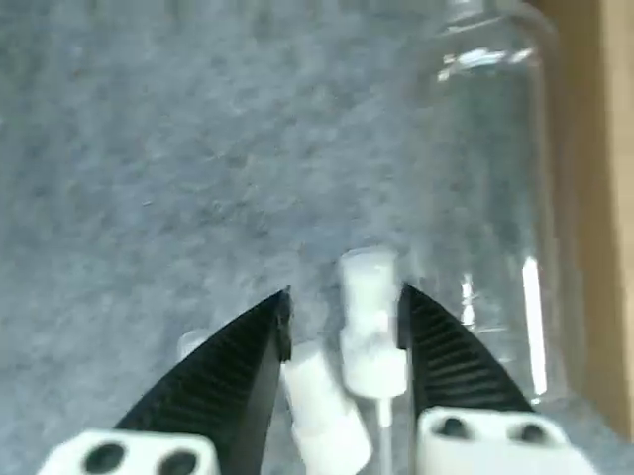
Depth-wise, of point x=632, y=152 and point x=512, y=299, the nearer is point x=632, y=152.
Point x=284, y=240 sits 14 cm from the camera.
The real-world distance between point x=71, y=405 and point x=600, y=40 is approximately 19 cm.
The camera sees point x=600, y=40 at a depth of 9 cm.
The vector from point x=632, y=152 to point x=35, y=330 has a length of 18 cm.
The depth of point x=71, y=405 is 16 cm.
The straight-line distance between point x=284, y=240 and point x=512, y=299 is 7 cm.
Looking through the camera, point x=280, y=193 is about 14 cm away.
